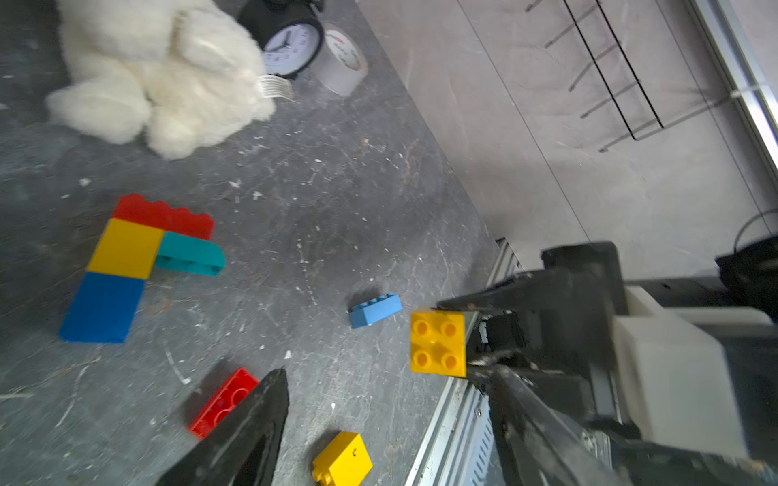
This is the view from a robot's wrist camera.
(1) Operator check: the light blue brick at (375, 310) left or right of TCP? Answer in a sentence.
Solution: I'm going with left.
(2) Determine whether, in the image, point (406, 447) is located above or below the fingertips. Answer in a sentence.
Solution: Point (406, 447) appears below the fingertips in the image.
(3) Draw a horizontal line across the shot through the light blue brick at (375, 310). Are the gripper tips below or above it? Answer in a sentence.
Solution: The gripper tips appear below the light blue brick at (375, 310) in the shot.
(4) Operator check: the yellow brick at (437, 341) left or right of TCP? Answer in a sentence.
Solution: I'm going with right.
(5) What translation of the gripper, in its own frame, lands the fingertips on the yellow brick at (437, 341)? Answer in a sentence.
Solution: In the end effector's own frame, reaching the yellow brick at (437, 341) takes a move of 2.7 cm right, 3.0 cm down and 4.6 cm forward.
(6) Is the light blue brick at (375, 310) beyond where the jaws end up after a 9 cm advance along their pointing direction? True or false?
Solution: True
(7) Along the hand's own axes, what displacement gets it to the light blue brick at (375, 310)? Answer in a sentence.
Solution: It's 1.6 cm left, 14.0 cm down and 19.3 cm forward.
